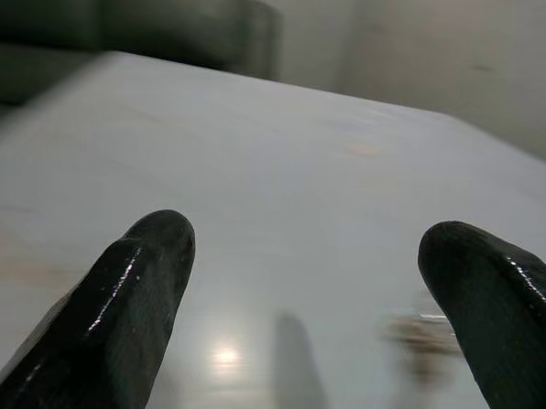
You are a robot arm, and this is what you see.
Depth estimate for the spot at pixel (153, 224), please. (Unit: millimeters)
roughly 91 mm
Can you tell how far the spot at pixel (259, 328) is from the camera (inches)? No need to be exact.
roughly 8 in
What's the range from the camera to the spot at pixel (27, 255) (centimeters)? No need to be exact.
roughly 22 cm
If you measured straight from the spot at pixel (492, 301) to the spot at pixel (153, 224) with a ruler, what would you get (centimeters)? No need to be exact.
roughly 8 cm
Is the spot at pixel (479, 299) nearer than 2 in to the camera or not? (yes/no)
no
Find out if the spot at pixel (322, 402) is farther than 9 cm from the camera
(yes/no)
yes
